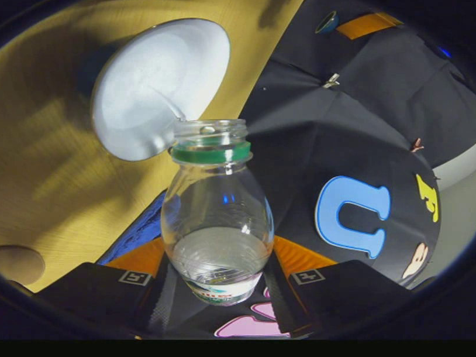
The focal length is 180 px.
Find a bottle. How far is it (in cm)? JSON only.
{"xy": [216, 215], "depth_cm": 8.4}
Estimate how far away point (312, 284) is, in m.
0.06
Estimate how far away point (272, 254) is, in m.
0.10
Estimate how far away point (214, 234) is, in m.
0.09
